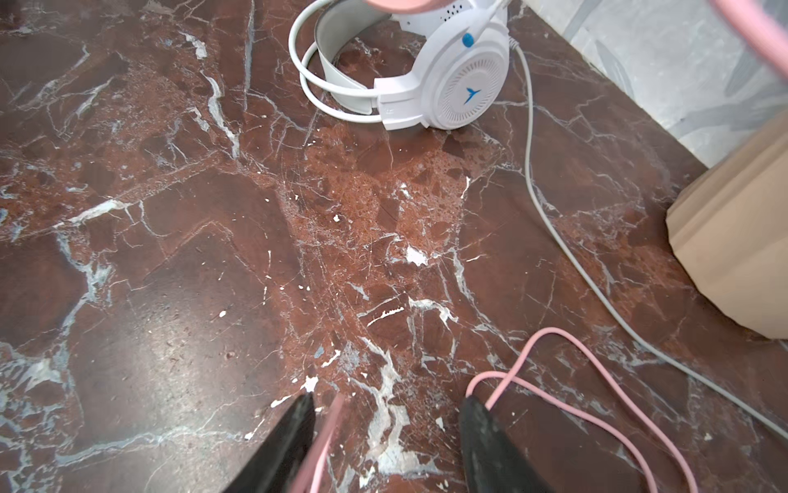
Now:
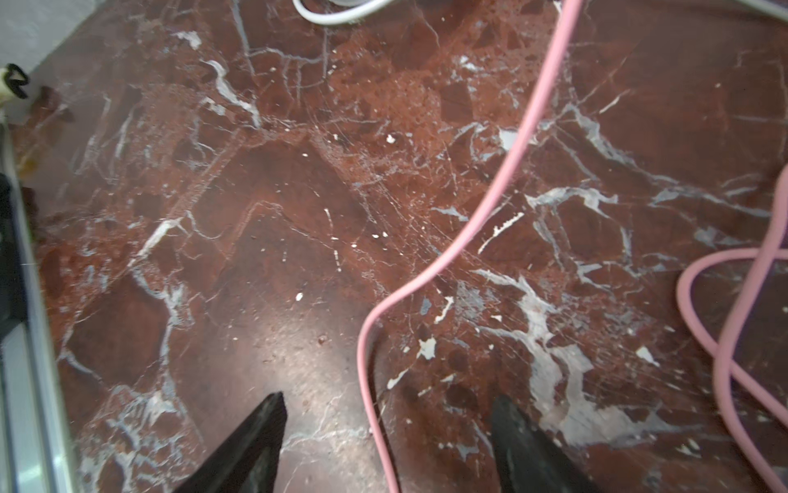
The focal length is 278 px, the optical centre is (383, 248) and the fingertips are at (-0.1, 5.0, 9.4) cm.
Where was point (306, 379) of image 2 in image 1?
[205, 384]
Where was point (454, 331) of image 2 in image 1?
[333, 376]
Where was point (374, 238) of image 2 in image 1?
[299, 288]
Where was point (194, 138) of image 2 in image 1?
[169, 138]
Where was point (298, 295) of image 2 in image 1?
[222, 312]
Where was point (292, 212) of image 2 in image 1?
[240, 242]
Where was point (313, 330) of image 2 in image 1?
[225, 345]
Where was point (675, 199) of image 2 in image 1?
[485, 331]
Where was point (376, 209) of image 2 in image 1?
[308, 267]
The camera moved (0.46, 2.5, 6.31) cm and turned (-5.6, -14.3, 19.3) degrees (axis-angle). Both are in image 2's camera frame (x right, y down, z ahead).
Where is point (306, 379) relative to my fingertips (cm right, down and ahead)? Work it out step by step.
In image 1: (205, 384)
Lens distortion: small, but non-square pixels can throw off triangulation
Depth by eye: about 15.7 cm
Right of the camera: about -4.3 cm
Down from the camera: about 6.9 cm
Offset = (right, down, depth) - fingertips = (-4.3, 6.9, 15.7) - (-0.1, 5.0, 9.4) = (-4.2, 1.9, 6.3) cm
Between the fingers? no
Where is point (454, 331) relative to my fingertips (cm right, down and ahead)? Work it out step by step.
In image 1: (333, 376)
Lens distortion: small, but non-square pixels can throw off triangulation
Depth by eye: about 14.4 cm
Right of the camera: about 3.7 cm
Down from the camera: about 4.0 cm
Offset = (right, down, depth) - fingertips = (3.7, 4.0, 14.4) - (-0.1, 5.0, 9.4) = (3.8, -1.0, 5.0) cm
Between the fingers? no
